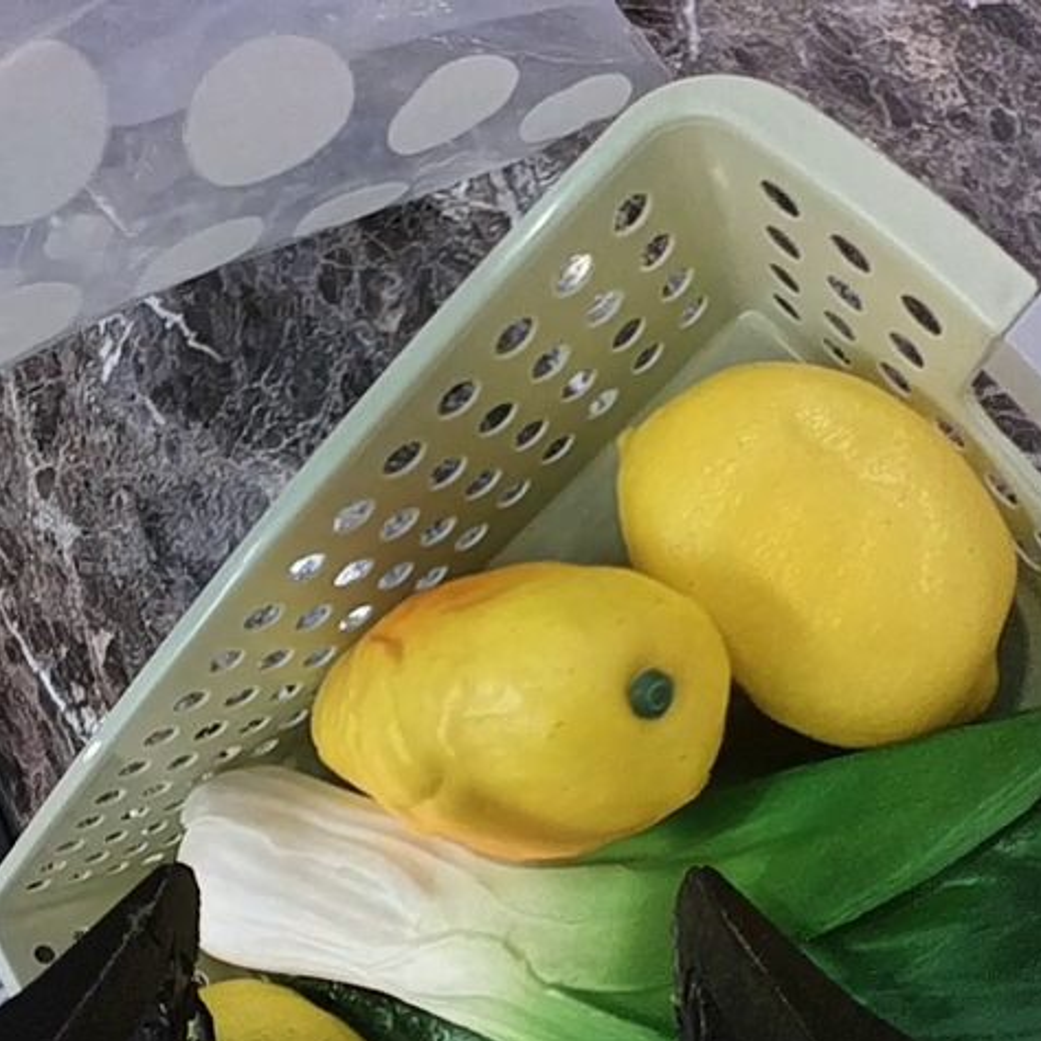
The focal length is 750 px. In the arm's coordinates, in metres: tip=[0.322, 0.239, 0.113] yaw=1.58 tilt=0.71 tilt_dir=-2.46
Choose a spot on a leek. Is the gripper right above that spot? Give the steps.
Leek: at (550, 960)
Where the gripper would land: (505, 860)
Gap right in the picture ≈ 0.004 m
Gap up in the picture ≈ -0.024 m
Picture right, in the arm's axes = (cos(yaw), sin(yaw)) = (cos(1.58), sin(1.58)) = (-0.009, 1.000)
Picture up, in the arm's axes = (-sin(yaw), cos(yaw)) = (-1.000, -0.009)
Move = gap right * picture right + gap up * picture up = 0.004 * (-0.009, 1.000) + (-0.024) * (-1.000, -0.009) = (0.024, 0.004) m
New position = tip + move = (0.322, 0.239) + (0.024, 0.004) = (0.346, 0.243) m
Distance to move = sqrt(0.024^2 + 0.004^2) = 0.024 m
Lined up (within 0.02 m)? 0.024 >= 0.02, so no
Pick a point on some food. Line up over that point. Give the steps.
Food: at (789, 495)
Where the gripper would land: (505, 860)
Gap right in the picture ≈ 0.044 m
Gap up in the picture ≈ 0.059 m
Picture right, in the arm's axes = (cos(yaw), sin(yaw)) = (cos(1.58), sin(1.58)) = (-0.009, 1.000)
Picture up, in the arm's axes = (-sin(yaw), cos(yaw)) = (-1.000, -0.009)
Move = gap right * picture right + gap up * picture up = 0.044 * (-0.009, 1.000) + 0.059 * (-1.000, -0.009) = (-0.059, 0.043) m
New position = tip + move = (0.322, 0.239) + (-0.059, 0.043) = (0.263, 0.282) m
Distance to move = sqrt((-0.059)^2 + 0.043^2) = 0.073 m
Already lined up (within 0.02 m)? 0.073 >= 0.02, so no
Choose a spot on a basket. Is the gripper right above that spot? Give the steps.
Basket: at (730, 231)
Where the gripper would land: (505, 860)
Gap right in the picture ≈ 0.037 m
Gap up in the picture ≈ 0.112 m
Picture right, in the arm's axes = (cos(yaw), sin(yaw)) = (cos(1.58), sin(1.58)) = (-0.009, 1.000)
Picture up, in the arm's axes = (-sin(yaw), cos(yaw)) = (-1.000, -0.009)
Move = gap right * picture right + gap up * picture up = 0.037 * (-0.009, 1.000) + 0.112 * (-1.000, -0.009) = (-0.112, 0.036) m
New position = tip + move = (0.322, 0.239) + (-0.112, 0.036) = (0.210, 0.275) m
Distance to move = sqrt((-0.112)^2 + 0.036^2) = 0.118 m
Lined up (within 0.02 m)? 0.118 >= 0.02, so no
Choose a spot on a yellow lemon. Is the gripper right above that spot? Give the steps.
Yellow lemon: at (262, 1020)
Where the gripper would land: (505, 860)
Gap right in the picture ≈ -0.075 m
Gap up in the picture ≈ -0.067 m
Picture right, in the arm's axes = (cos(yaw), sin(yaw)) = (cos(1.58), sin(1.58)) = (-0.009, 1.000)
Picture up, in the arm's axes = (-sin(yaw), cos(yaw)) = (-1.000, -0.009)
Move = gap right * picture right + gap up * picture up = -0.075 * (-0.009, 1.000) + (-0.067) * (-1.000, -0.009) = (0.068, -0.074) m
New position = tip + move = (0.322, 0.239) + (0.068, -0.074) = (0.390, 0.165) m
Distance to move = sqrt(0.068^2 + (-0.074)^2) = 0.100 m
Lined up (within 0.02 m)? 0.100 >= 0.02, so no
